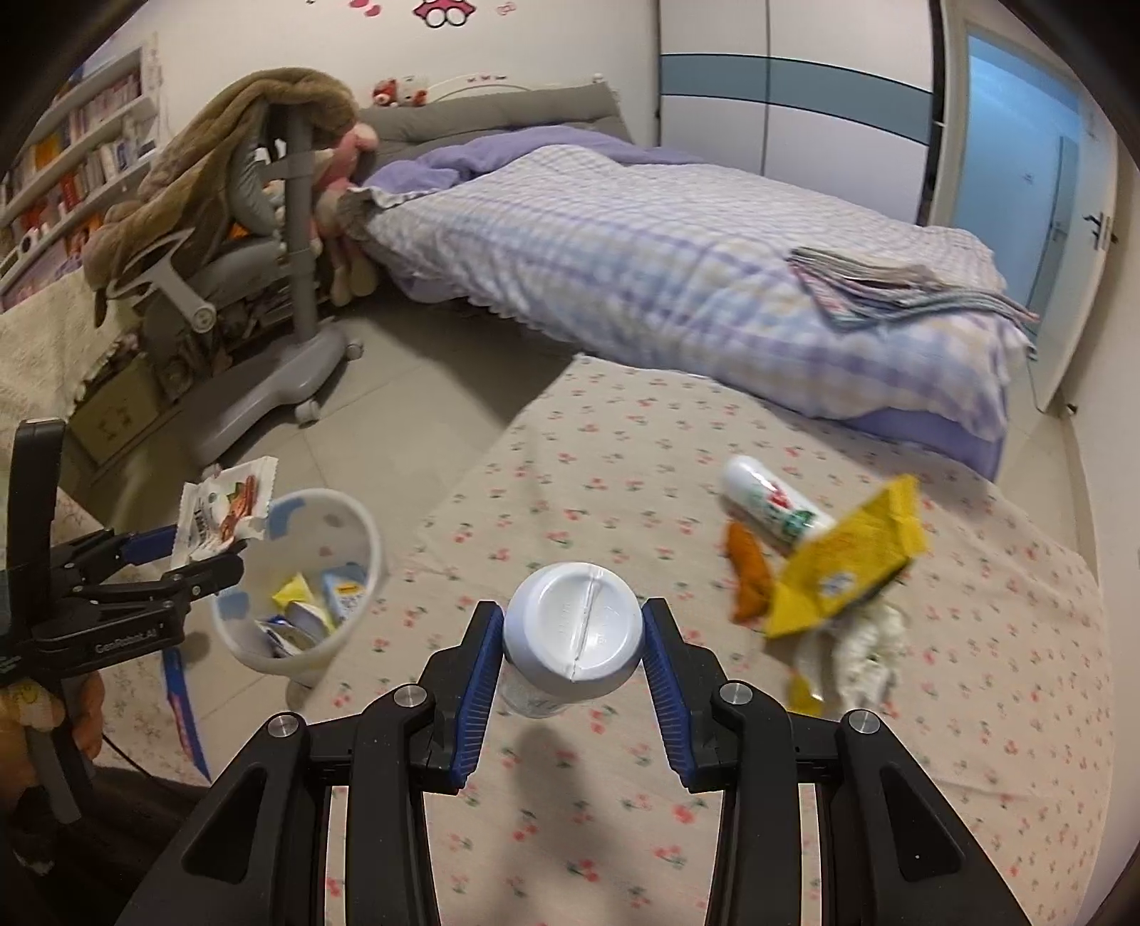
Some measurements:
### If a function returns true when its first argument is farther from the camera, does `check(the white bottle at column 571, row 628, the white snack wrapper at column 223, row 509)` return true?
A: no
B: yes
A

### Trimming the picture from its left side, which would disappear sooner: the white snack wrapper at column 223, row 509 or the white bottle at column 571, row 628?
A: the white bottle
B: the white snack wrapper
B

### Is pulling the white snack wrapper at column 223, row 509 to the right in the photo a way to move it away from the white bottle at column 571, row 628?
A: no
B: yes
A

